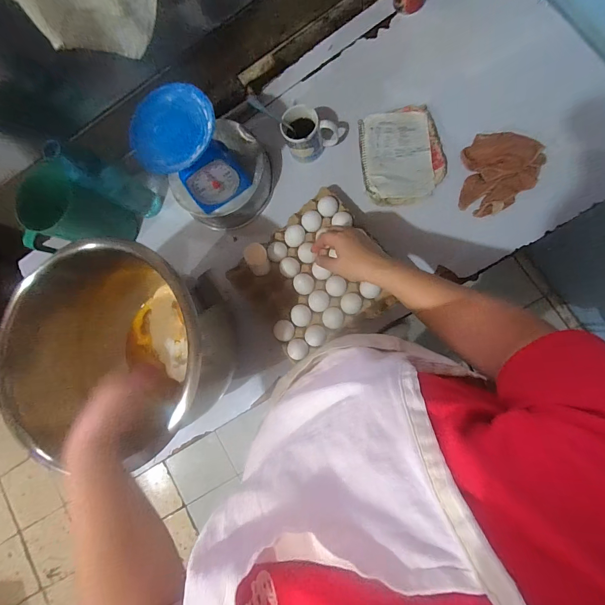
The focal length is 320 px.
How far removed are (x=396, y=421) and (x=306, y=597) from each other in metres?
0.11

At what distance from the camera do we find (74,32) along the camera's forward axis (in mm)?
457

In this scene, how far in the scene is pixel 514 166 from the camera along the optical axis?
2.104 ft

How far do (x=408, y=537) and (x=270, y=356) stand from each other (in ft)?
1.89

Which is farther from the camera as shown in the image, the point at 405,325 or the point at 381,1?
the point at 381,1

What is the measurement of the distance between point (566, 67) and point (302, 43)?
0.57 meters

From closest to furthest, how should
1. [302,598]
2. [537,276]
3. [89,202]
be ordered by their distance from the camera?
[302,598] → [89,202] → [537,276]

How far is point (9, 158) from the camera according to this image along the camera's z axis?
28.84 inches

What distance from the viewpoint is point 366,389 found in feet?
0.87

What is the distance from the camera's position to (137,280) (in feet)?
2.59

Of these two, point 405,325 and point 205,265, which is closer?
point 405,325

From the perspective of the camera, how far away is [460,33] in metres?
0.73

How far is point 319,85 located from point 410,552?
0.91 meters

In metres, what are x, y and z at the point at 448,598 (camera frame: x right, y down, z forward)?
(0.067, 0.135, 0.145)

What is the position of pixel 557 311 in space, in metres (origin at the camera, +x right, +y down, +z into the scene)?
(1.066, 0.036, 1.324)

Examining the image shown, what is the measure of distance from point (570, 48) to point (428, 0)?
1.058 ft

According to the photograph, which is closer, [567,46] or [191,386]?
[191,386]

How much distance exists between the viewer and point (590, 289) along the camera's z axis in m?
1.18

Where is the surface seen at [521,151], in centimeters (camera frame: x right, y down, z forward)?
(43.9, -30.2, 63.6)

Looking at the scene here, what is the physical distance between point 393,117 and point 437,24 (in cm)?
26.1

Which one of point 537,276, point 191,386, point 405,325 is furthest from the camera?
point 537,276

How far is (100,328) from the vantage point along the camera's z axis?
2.327 feet

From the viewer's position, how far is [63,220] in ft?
2.27
